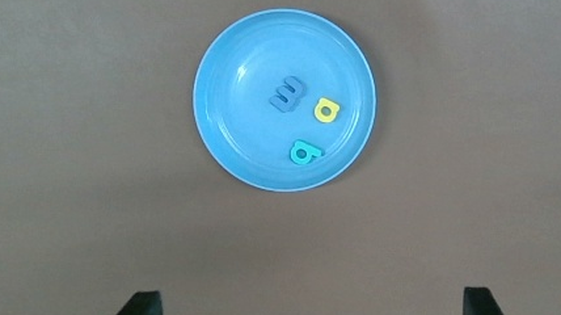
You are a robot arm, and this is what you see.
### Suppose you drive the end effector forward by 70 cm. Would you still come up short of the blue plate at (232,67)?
No

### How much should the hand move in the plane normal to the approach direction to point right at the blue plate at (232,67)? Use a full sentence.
It's 11.7 cm to the left and 7.0 cm up in the gripper's frame.

